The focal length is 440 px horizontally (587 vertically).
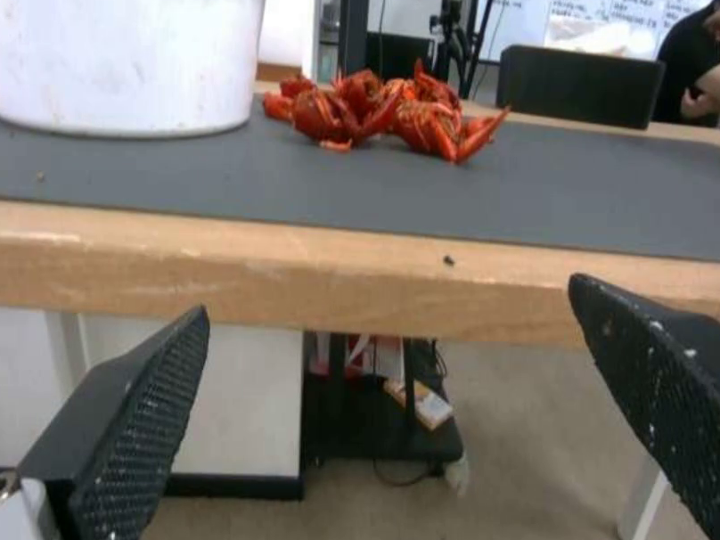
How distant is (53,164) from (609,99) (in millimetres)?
754

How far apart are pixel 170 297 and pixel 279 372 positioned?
823 mm

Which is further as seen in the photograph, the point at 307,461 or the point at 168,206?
the point at 307,461

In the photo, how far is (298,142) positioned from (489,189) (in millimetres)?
139

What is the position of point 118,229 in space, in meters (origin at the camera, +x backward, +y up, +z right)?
(-0.165, 0.012, -0.095)

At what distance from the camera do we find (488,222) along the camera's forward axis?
0.217 m

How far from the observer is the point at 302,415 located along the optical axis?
104.3 centimetres

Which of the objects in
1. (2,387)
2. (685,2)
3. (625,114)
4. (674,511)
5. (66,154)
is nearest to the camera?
(66,154)

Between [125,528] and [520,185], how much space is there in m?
0.266

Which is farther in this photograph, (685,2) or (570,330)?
(685,2)

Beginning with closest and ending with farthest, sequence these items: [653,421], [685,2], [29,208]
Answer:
1. [653,421]
2. [29,208]
3. [685,2]

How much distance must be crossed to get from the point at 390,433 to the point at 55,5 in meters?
1.038

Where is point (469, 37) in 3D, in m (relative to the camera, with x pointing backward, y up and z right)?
(-1.861, 0.747, 0.467)

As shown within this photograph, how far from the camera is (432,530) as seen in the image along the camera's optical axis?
1019mm

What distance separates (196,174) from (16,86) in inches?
5.12

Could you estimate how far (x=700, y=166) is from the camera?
440 mm

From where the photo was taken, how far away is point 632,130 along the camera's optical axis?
2.181 ft

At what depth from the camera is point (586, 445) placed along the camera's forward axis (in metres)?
1.318

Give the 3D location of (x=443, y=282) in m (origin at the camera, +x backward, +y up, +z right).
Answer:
(-0.167, -0.004, 0.032)

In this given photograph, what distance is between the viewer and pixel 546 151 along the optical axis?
0.414 m

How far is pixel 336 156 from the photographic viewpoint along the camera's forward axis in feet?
0.966

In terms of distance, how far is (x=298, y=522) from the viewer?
3.254 ft

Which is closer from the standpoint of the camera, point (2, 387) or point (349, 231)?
point (349, 231)
